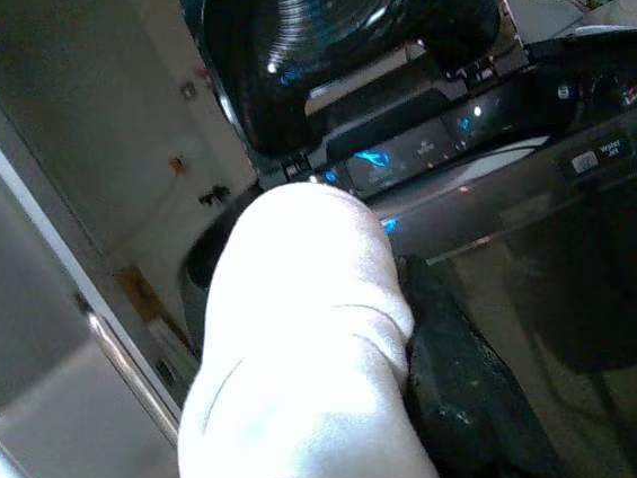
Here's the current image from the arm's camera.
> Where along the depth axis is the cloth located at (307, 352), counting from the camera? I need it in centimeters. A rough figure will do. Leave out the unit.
6
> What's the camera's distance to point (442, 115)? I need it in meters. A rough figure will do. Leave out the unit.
0.67
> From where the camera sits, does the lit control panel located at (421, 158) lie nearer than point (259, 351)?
no
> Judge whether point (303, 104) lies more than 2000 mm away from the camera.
no
